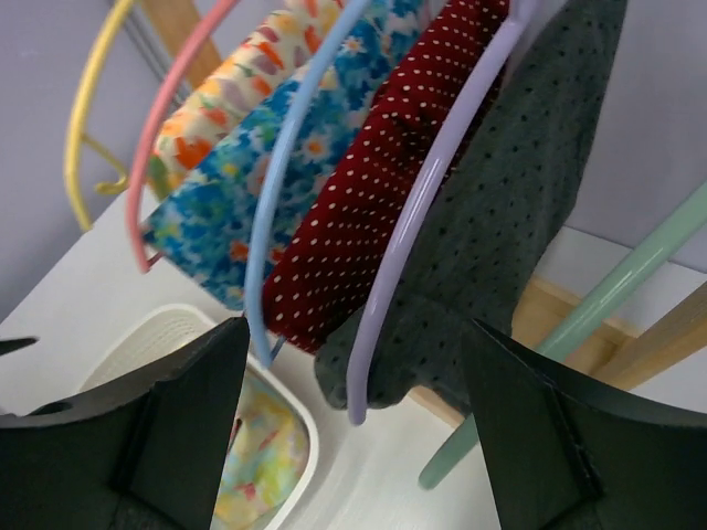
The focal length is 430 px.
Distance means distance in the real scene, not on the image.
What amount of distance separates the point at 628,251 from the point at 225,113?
61.2 cm

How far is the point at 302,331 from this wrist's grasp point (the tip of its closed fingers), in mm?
161

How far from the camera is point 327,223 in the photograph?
29.1cm

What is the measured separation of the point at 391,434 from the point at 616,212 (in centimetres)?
45.3

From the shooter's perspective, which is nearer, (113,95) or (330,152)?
(330,152)

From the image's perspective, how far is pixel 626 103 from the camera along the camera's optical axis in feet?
1.578

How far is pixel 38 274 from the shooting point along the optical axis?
863 mm

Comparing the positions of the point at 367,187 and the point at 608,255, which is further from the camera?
the point at 608,255

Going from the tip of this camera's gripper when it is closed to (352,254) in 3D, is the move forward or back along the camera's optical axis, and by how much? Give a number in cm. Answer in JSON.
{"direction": "forward", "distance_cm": 16.7}

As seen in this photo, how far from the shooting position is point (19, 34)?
26.97 inches

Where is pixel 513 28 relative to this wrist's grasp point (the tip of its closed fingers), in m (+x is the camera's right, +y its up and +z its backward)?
(0.077, 0.137, -0.059)

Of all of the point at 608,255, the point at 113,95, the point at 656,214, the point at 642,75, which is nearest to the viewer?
the point at 642,75

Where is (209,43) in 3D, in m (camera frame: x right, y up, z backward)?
(-0.159, 0.242, -0.458)

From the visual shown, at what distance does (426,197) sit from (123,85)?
35.20 inches

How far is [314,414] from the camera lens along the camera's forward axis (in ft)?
2.047

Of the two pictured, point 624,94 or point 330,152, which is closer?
point 330,152

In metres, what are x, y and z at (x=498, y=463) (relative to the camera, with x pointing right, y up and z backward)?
(0.036, -0.049, -0.109)

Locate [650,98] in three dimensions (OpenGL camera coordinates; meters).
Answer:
(0.318, 0.186, -0.465)

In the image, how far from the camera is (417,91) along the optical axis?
0.310 meters

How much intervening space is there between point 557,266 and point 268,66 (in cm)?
50.7

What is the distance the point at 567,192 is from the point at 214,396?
0.377 metres

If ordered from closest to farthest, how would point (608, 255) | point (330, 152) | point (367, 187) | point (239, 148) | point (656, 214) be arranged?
point (367, 187) → point (239, 148) → point (330, 152) → point (656, 214) → point (608, 255)

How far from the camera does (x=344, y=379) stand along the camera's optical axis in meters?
0.250

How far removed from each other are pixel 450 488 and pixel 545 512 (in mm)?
532

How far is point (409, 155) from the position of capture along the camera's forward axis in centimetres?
32.6

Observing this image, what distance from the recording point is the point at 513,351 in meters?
0.107

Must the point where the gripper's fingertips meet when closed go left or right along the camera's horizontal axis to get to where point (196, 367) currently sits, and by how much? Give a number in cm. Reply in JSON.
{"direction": "left", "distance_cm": 3.6}
